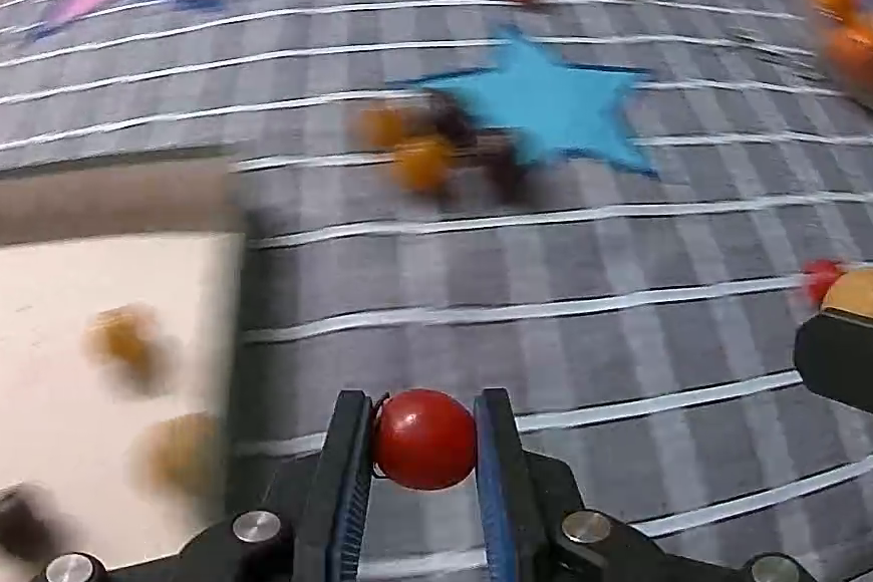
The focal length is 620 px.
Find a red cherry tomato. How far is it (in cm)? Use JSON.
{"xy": [425, 444], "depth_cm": 11.5}
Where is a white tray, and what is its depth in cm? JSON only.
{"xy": [2, 267], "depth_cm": 22.9}
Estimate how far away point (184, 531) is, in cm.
16.9
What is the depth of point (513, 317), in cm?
22.1
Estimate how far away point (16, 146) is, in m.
0.28
